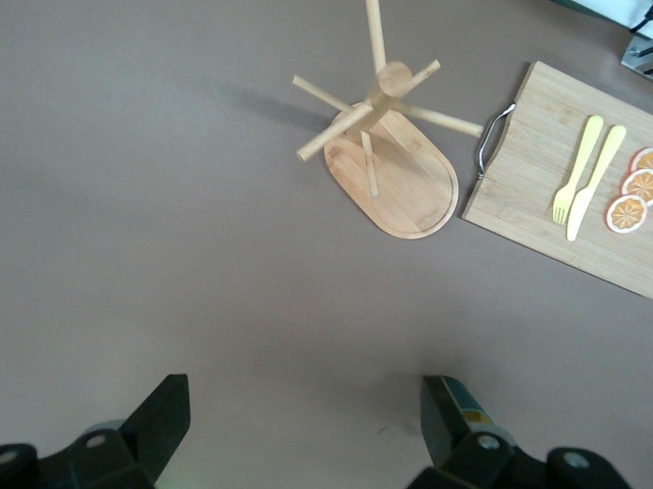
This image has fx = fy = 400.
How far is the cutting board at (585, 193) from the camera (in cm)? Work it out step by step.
Physical span ≈ 23.8 cm
Endpoints: (556, 259), (625, 104)
Span in the image = √((625 - 556)² + (259 - 104)²) = 170 px
Depth = focal length × physical span / span in the image = 400 × 23.8 / 170 = 56.0 cm
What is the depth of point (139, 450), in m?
0.116
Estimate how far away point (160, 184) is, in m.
0.565
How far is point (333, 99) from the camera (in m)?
0.431
